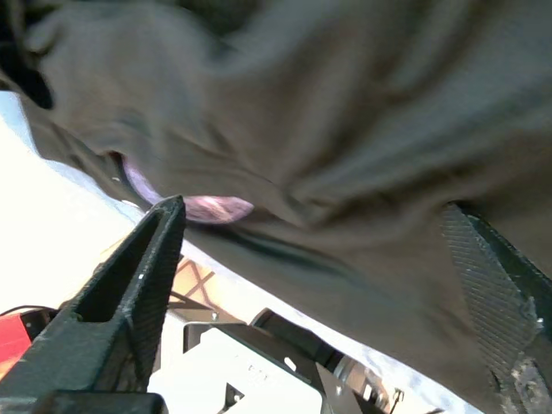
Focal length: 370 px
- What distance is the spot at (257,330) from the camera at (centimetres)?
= 54.3
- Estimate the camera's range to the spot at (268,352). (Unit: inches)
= 19.5
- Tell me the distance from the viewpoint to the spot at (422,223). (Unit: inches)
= 5.5
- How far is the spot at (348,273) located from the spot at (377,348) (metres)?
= 0.049
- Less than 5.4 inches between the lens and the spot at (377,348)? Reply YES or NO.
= NO
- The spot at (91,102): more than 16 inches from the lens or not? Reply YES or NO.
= NO
